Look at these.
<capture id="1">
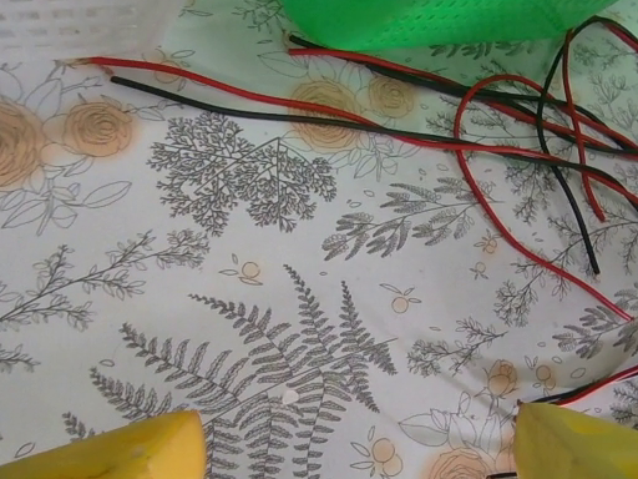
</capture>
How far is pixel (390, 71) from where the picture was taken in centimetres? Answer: Depth: 26.5 cm.
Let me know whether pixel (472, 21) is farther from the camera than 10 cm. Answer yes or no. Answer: Yes
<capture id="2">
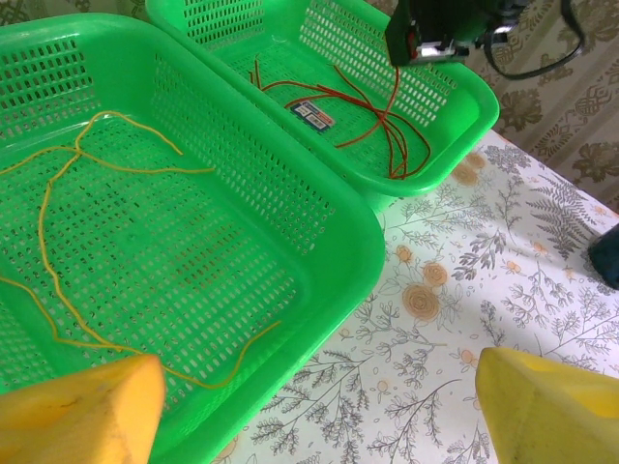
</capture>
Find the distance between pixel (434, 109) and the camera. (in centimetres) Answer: Looks like 49.9 cm.
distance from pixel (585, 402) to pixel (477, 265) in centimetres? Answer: They're about 37.6 cm apart.
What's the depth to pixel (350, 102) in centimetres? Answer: It's roughly 52.6 cm from the lens.
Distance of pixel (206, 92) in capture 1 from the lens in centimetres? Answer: It's about 23.7 cm away.
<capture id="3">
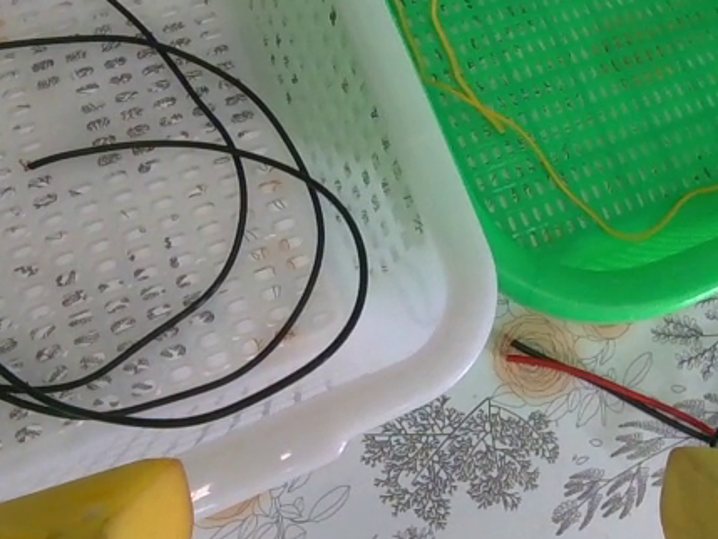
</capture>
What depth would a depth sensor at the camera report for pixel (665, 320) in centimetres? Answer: Estimated at 29.9 cm.
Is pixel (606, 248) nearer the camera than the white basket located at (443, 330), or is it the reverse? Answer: The white basket located at (443, 330), I think.
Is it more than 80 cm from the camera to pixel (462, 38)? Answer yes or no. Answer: No
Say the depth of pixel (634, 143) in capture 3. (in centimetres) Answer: Looks like 31.7 cm.
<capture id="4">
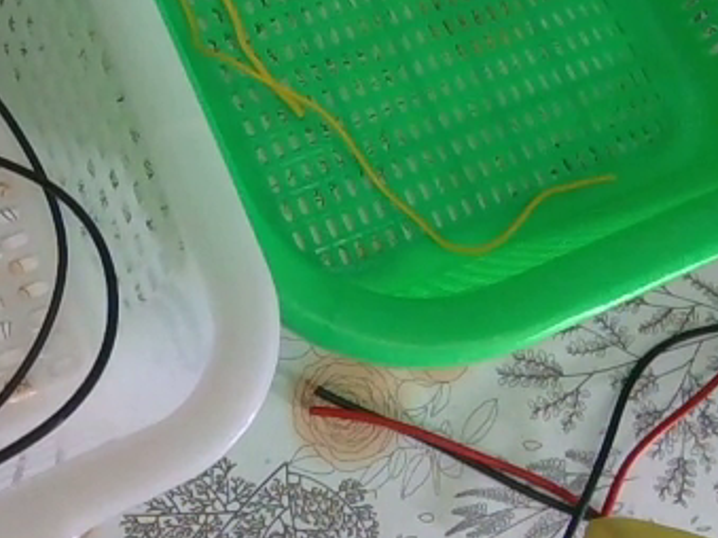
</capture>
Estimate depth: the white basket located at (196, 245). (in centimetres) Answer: Roughly 19.1 cm from the viewpoint.
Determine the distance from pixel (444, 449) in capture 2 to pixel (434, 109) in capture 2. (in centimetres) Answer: Around 39.6 cm.
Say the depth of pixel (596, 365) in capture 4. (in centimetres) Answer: Estimated at 32.2 cm.
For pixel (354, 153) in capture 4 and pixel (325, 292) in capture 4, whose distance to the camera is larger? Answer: The more distant is pixel (354, 153) in capture 4.
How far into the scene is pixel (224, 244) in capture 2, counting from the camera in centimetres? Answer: The depth is 35.9 cm.
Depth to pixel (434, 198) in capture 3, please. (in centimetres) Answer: About 20.3 cm.
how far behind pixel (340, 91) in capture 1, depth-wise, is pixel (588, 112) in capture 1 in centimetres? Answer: 3.9 cm farther.
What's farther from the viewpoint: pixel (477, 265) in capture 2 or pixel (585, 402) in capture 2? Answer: Pixel (477, 265) in capture 2 is further away.
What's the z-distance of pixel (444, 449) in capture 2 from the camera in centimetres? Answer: The camera is 30.5 cm from pixel (444, 449) in capture 2.
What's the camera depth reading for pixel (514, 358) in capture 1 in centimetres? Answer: I'd estimate 24.1 cm.
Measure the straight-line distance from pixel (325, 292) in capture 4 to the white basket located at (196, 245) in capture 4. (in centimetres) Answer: approx 3.4 cm
